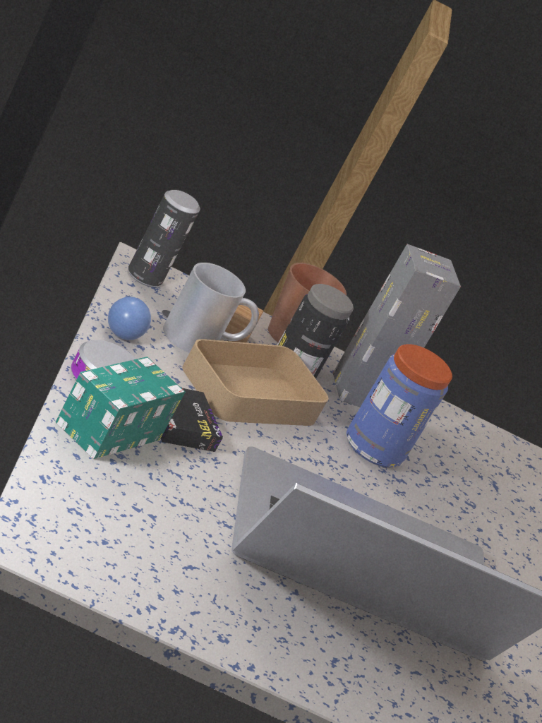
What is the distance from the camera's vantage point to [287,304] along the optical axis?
2.704 m

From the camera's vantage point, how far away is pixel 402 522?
2465mm

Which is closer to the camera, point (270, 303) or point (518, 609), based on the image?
point (518, 609)

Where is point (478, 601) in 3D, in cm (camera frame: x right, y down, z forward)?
(23.4, 27.0, 217.8)

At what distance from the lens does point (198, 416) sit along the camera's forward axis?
7.951ft

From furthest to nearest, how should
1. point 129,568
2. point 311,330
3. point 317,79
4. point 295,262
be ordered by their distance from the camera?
point 317,79, point 295,262, point 311,330, point 129,568

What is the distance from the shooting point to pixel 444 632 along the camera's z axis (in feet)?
7.468

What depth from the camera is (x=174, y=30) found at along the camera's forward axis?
5.833 meters

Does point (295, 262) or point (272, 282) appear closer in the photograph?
point (295, 262)

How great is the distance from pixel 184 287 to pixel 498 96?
3.272m

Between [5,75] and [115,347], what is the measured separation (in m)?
2.834

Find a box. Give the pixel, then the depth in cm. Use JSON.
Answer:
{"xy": [119, 407], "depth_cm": 225.4}

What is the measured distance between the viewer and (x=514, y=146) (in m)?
5.739

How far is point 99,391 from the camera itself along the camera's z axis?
2266 mm

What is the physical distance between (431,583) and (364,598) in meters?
0.114

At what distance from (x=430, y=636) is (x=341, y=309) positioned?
51.9 centimetres

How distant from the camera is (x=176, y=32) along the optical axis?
5.835 m

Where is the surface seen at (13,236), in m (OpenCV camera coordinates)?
(-0.591, -0.286, 4.450)
